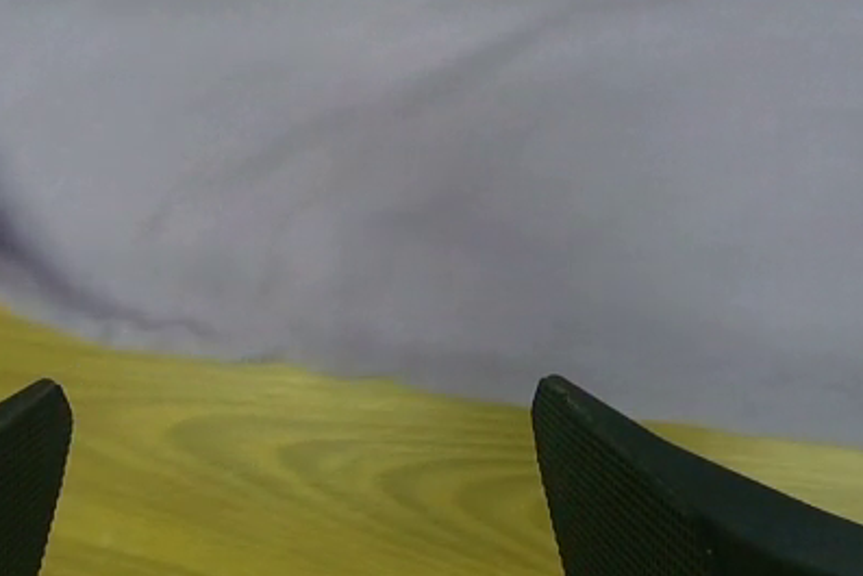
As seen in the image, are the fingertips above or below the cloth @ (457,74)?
Below
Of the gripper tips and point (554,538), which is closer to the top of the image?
The gripper tips
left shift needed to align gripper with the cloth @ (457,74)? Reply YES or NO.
NO
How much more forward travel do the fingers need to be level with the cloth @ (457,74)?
Approx. 91 mm
